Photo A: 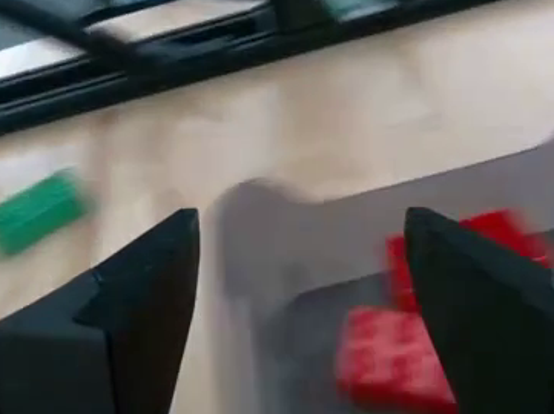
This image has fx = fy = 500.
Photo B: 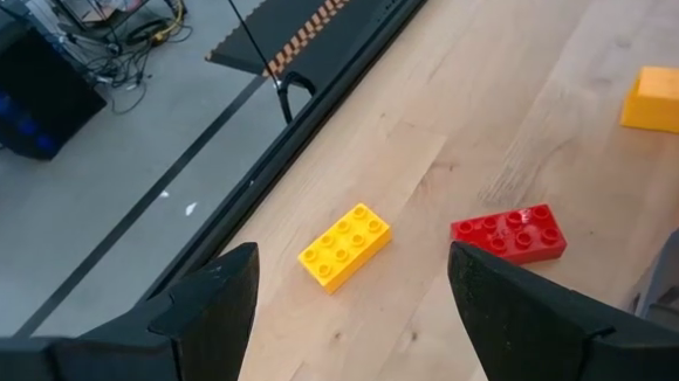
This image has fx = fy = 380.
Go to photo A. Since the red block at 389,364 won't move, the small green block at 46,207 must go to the right in the image to meet it.
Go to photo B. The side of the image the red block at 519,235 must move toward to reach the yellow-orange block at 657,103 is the right.
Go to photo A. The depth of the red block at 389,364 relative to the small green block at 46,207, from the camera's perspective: closer.
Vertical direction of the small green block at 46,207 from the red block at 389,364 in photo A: up
